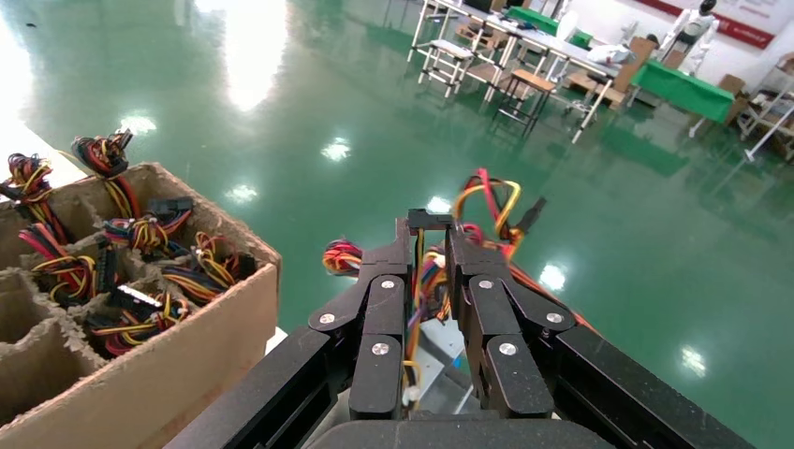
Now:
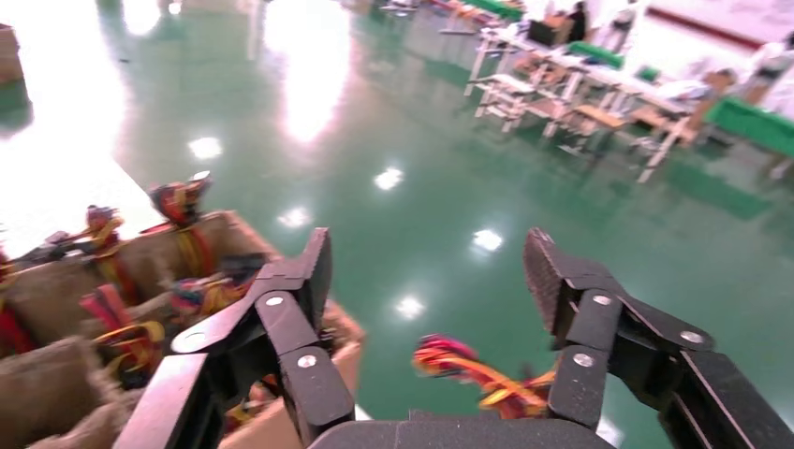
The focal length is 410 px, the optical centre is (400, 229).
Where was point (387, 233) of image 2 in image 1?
[331, 198]
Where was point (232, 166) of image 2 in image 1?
[169, 137]
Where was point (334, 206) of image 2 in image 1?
[278, 174]
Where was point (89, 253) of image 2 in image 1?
[19, 198]
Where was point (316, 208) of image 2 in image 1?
[260, 177]
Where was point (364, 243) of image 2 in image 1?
[309, 209]
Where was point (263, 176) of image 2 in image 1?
[202, 146]
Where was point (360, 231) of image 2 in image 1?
[304, 197]
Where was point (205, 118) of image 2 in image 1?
[135, 88]
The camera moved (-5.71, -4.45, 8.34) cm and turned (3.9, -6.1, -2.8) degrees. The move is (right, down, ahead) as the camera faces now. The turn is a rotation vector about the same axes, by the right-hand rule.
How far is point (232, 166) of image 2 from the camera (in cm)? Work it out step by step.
Same point in image 1: (169, 137)
Lens distortion: small
With the camera's turn undone = (169, 137) rotated by (-3.9, 6.1, 2.8) degrees = (230, 160)
Parallax in y = 160 - 166 = -6 px, too small to triangulate
Depth by eye ≈ 224.6 cm
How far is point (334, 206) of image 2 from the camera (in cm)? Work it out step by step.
Same point in image 1: (278, 174)
Lens distortion: small
With the camera's turn undone = (278, 174) rotated by (-3.9, 6.1, 2.8) degrees = (327, 199)
Parallax in x = 327 - 334 = -7 px, too small to triangulate
Depth by eye ≈ 216.9 cm
